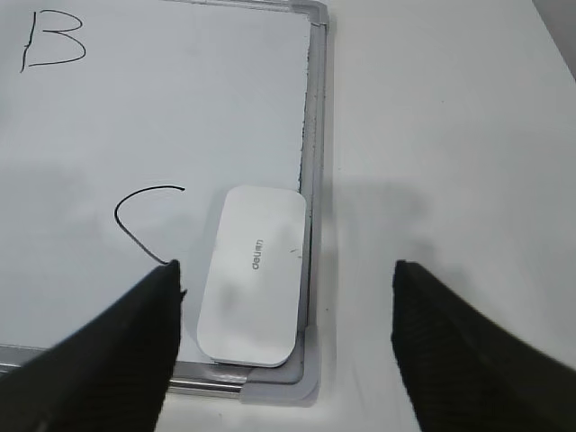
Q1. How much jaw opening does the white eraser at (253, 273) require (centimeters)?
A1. It measures about 6.0 centimeters.

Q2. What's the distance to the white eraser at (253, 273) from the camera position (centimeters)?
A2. Depth: 28.9 centimeters.

